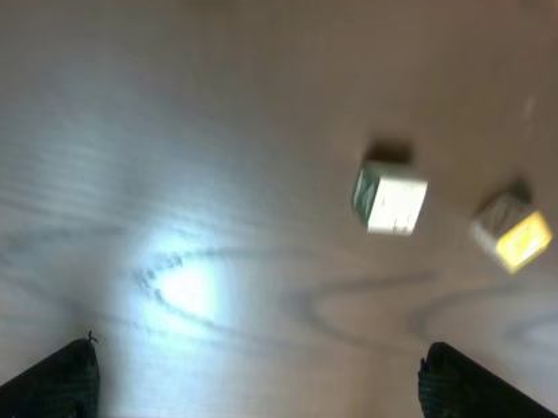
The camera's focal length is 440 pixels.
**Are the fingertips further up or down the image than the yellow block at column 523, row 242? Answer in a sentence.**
In the image, the fingertips appear further down.

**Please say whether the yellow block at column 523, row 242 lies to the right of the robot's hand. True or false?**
true

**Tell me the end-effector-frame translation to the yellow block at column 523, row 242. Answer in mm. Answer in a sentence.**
You'd move 169 mm right, 71 mm down and 173 mm forward.

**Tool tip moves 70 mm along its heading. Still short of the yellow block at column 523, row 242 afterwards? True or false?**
true

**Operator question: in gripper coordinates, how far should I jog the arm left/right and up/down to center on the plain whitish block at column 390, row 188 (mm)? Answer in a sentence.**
It's 74 mm right and 26 mm down.

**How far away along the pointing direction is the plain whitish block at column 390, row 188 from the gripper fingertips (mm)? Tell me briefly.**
157 mm.

